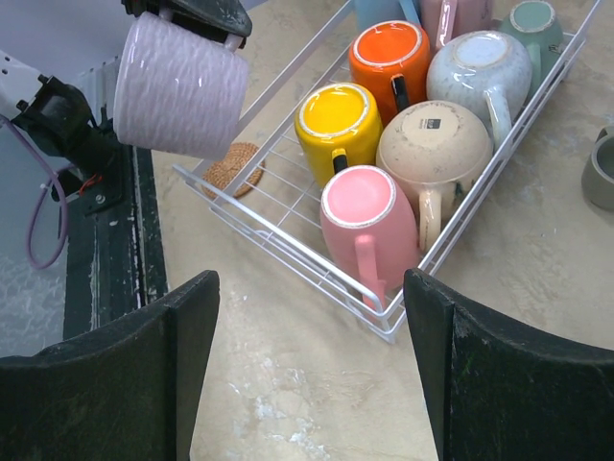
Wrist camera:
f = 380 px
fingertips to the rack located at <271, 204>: 14.1 in
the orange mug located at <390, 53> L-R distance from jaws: right: 3.1 in
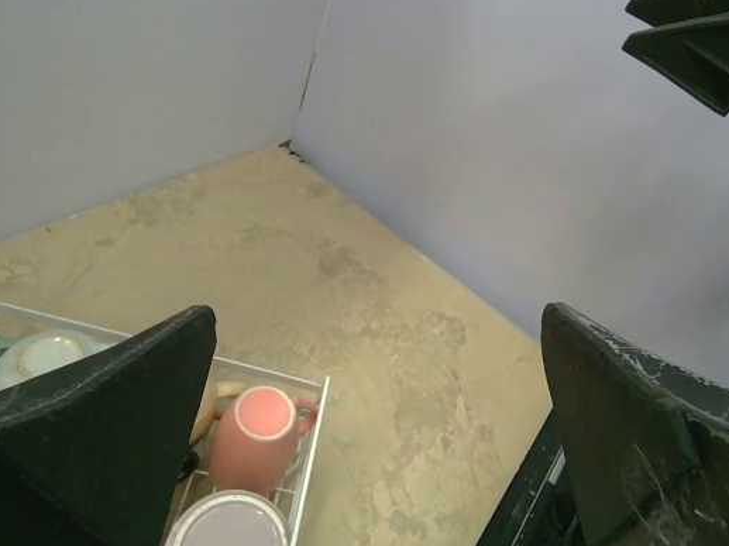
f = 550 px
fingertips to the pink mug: 16.0 in
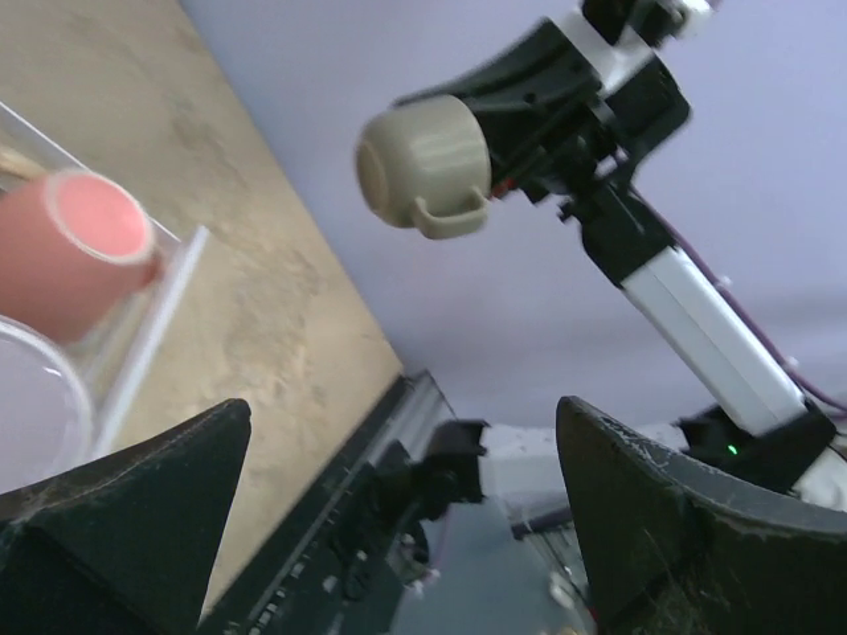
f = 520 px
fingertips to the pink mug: 8.1 in
